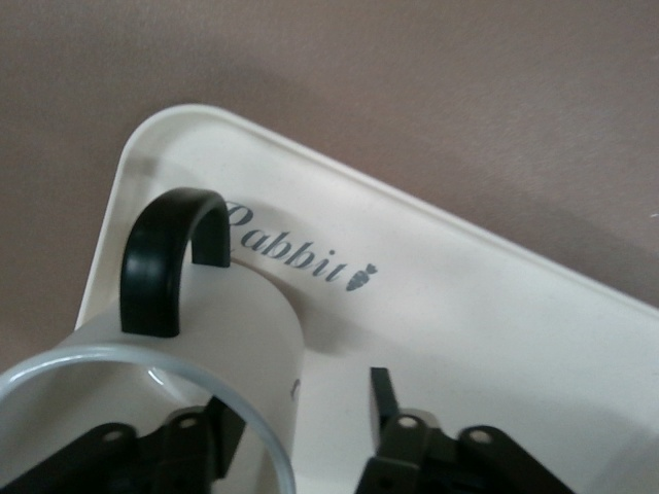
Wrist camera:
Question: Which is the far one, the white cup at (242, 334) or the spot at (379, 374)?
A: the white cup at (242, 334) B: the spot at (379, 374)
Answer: B

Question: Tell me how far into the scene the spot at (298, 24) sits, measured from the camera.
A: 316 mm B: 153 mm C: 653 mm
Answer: B

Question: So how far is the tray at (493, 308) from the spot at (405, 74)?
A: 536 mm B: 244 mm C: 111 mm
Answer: C

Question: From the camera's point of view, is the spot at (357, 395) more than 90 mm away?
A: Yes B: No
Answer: A

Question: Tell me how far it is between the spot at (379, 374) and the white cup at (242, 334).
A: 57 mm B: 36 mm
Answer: A

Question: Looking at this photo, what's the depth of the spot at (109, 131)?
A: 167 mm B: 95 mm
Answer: A

